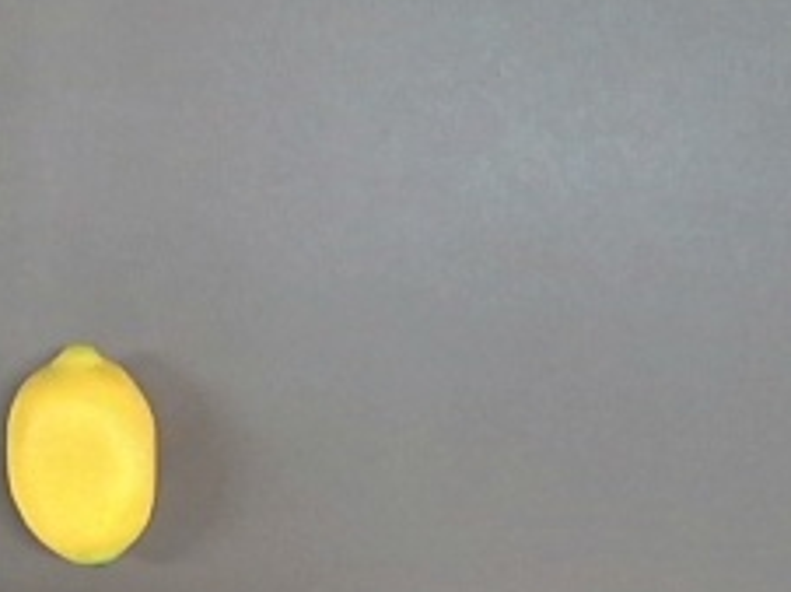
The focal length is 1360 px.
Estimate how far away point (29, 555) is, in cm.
60.4
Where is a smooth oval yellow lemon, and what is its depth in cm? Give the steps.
Pixel: (78, 429)
Endpoints: (82, 345), (82, 562)
Apparent size = 562 - 345 = 217 px
True size: about 9.0 cm
Distance = focal length * true size / apparent size = 1360 * 9.0 / 217 = 56.4 cm
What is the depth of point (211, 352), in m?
0.590
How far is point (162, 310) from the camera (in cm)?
58.8
